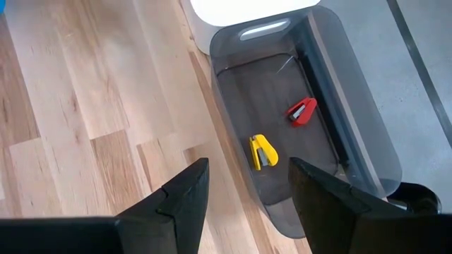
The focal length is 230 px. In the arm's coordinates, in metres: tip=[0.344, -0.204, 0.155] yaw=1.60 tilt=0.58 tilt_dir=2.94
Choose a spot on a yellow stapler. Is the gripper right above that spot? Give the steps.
Yellow stapler: at (262, 152)
Where the gripper would land: (218, 171)
Gap right in the image ≈ 0.048 m
Gap up in the image ≈ 0.021 m
Image right, in the arm's axes = (cos(yaw), sin(yaw)) = (cos(1.60), sin(1.60)) = (-0.029, 1.000)
Image up, in the arm's axes = (-sin(yaw), cos(yaw)) = (-1.000, -0.029)
Move = gap right * image right + gap up * image up = 0.048 * (-0.029, 1.000) + 0.021 * (-1.000, -0.029) = (-0.022, 0.047) m
Target = tip + move = (0.344, -0.204) + (-0.022, 0.047) = (0.322, -0.157) m
Distance to move = sqrt((-0.022)^2 + 0.047^2) = 0.052 m
Lined up (within 0.02 m)? 0.052 >= 0.02, so no
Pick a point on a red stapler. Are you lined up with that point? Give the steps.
Red stapler: at (301, 111)
Where the gripper would land: (218, 171)
Gap right in the image ≈ 0.097 m
Gap up in the image ≈ 0.070 m
Image right, in the arm's axes = (cos(yaw), sin(yaw)) = (cos(1.60), sin(1.60)) = (-0.029, 1.000)
Image up, in the arm's axes = (-sin(yaw), cos(yaw)) = (-1.000, -0.029)
Move = gap right * image right + gap up * image up = 0.097 * (-0.029, 1.000) + 0.070 * (-1.000, -0.029) = (-0.073, 0.095) m
Target = tip + move = (0.344, -0.204) + (-0.073, 0.095) = (0.271, -0.109) m
Distance to move = sqrt((-0.073)^2 + 0.095^2) = 0.120 m
Lined up (within 0.02 m)? 0.120 >= 0.02, so no
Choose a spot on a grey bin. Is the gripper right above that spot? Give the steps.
Grey bin: at (354, 134)
Where the gripper would land: (218, 171)
Gap right in the image ≈ 0.158 m
Gap up in the image ≈ 0.043 m
Image right, in the arm's axes = (cos(yaw), sin(yaw)) = (cos(1.60), sin(1.60)) = (-0.029, 1.000)
Image up, in the arm's axes = (-sin(yaw), cos(yaw)) = (-1.000, -0.029)
Move = gap right * image right + gap up * image up = 0.158 * (-0.029, 1.000) + 0.043 * (-1.000, -0.029) = (-0.048, 0.157) m
Target = tip + move = (0.344, -0.204) + (-0.048, 0.157) = (0.296, -0.047) m
Distance to move = sqrt((-0.048)^2 + 0.157^2) = 0.164 m
Lined up (within 0.02 m)? 0.164 >= 0.02, so no
